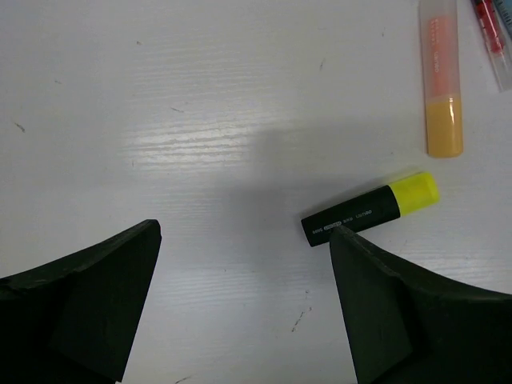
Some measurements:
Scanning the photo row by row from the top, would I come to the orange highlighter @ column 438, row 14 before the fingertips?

Yes.

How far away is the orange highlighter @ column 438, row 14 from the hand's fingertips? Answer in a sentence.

The gap from the gripper tips to the orange highlighter @ column 438, row 14 is around 22 cm.

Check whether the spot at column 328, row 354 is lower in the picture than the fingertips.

Yes.

